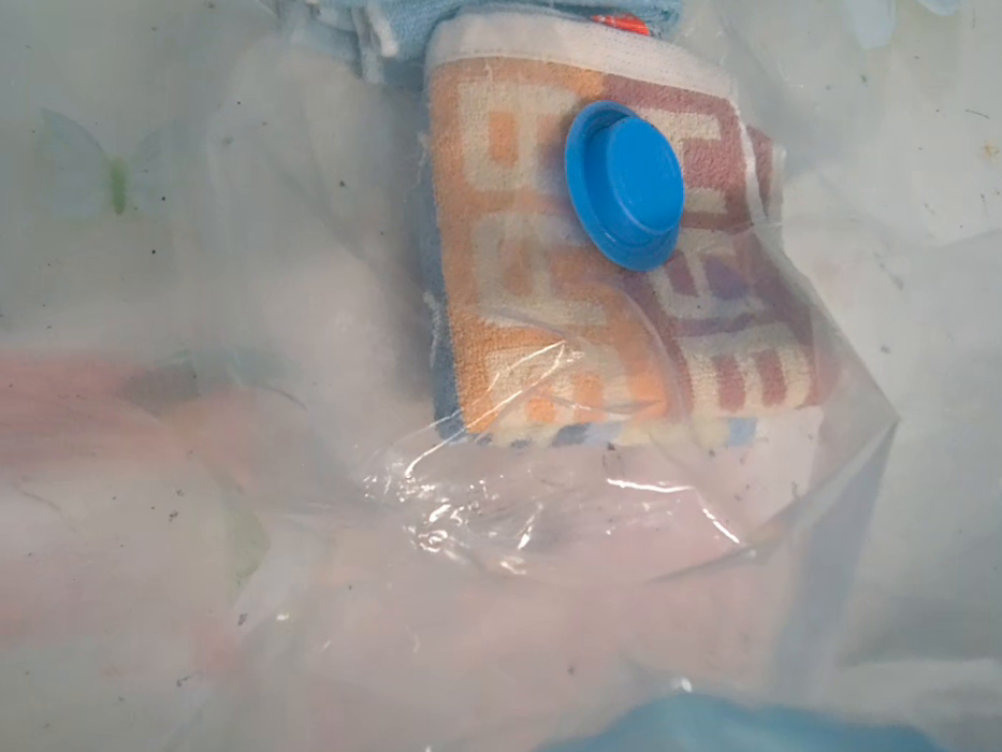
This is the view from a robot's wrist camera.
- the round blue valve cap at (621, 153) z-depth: 23.4 cm
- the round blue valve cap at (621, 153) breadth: 3.9 cm
